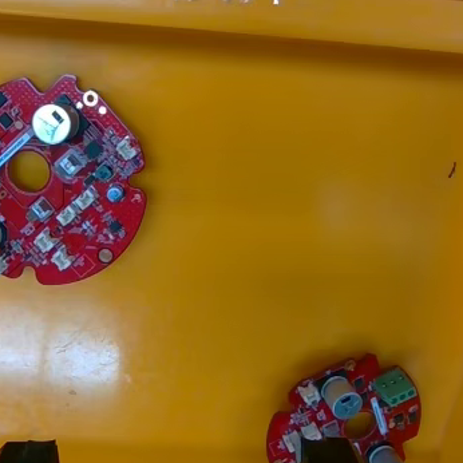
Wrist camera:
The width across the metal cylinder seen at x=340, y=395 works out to 0.8 in.
